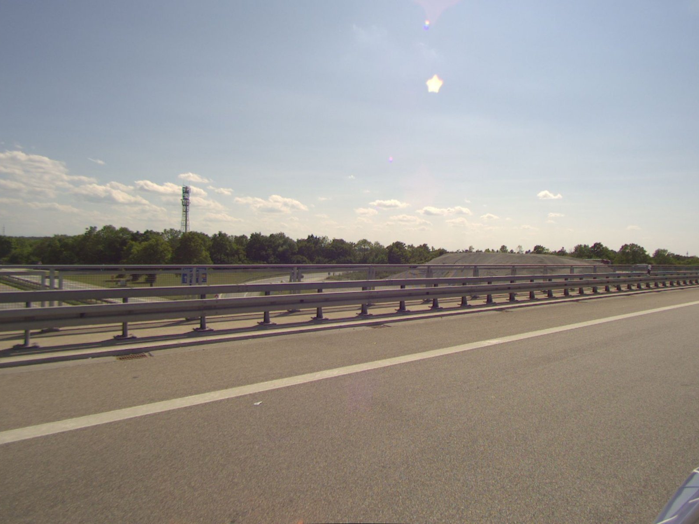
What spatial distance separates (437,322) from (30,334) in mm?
7706

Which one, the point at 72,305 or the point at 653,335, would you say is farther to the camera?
the point at 653,335

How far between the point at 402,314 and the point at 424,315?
1.94 ft

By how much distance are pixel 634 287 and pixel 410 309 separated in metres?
15.8

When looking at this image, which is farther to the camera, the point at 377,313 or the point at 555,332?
the point at 377,313

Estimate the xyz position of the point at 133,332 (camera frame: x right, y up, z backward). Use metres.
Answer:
(-3.85, -1.20, -7.84)

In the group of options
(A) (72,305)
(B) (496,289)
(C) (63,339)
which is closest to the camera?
(C) (63,339)

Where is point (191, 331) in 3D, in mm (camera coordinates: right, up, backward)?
(-2903, -1234, -8060)

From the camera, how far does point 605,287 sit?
2054cm

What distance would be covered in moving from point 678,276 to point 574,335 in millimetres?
21870

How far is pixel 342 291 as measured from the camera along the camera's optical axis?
11547 millimetres

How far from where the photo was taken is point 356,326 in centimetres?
940

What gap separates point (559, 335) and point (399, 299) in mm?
3868

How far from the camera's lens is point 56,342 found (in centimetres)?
703

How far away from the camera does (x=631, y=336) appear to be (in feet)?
27.7

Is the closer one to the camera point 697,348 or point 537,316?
point 697,348

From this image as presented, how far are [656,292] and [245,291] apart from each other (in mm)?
20464

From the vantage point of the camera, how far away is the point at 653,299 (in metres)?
16.6

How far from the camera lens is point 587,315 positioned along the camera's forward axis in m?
11.6

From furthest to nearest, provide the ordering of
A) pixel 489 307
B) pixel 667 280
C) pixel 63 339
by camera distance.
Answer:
pixel 667 280 → pixel 489 307 → pixel 63 339

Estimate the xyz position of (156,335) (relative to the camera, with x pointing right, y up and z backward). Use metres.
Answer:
(-3.38, -1.24, -7.69)

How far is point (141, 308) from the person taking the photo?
7391mm

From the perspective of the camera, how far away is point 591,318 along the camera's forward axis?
1093 centimetres
